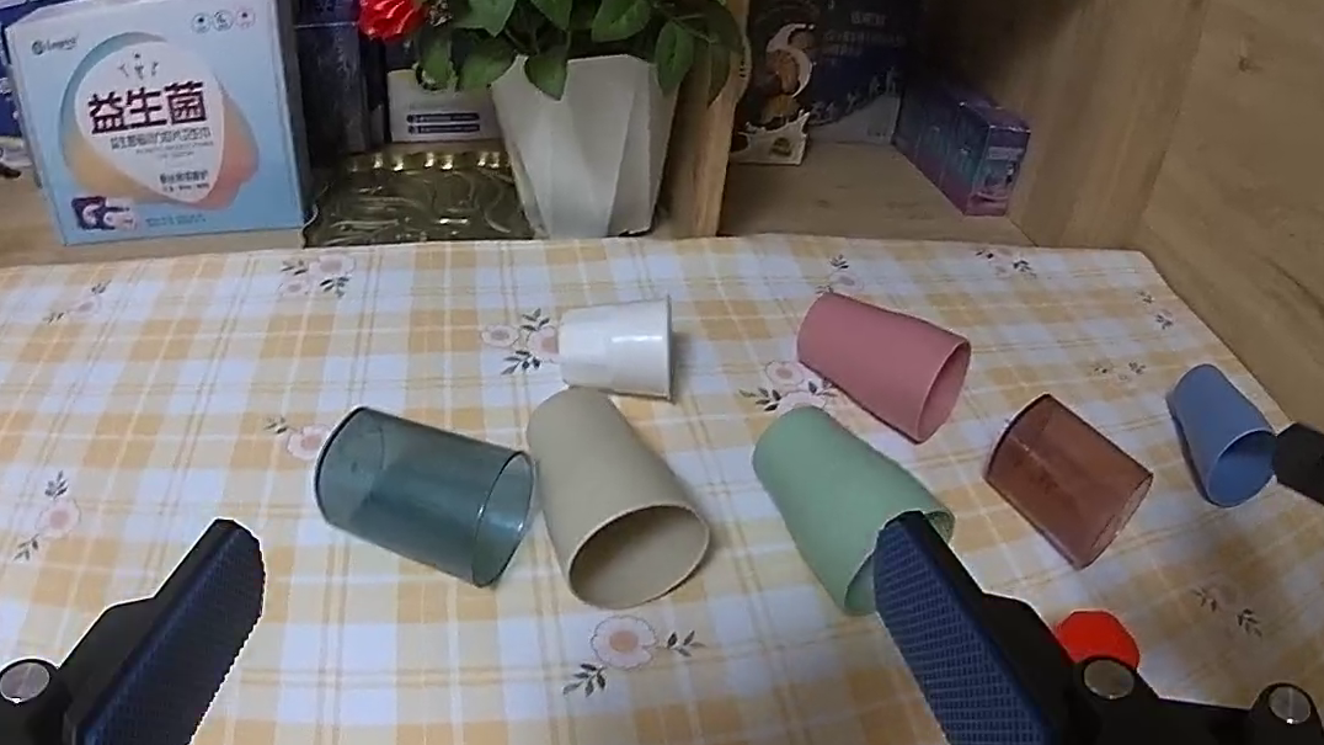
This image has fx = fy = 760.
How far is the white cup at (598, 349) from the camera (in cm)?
45.5
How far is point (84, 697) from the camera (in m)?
0.062
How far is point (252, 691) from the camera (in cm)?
29.7
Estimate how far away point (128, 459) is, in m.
0.405
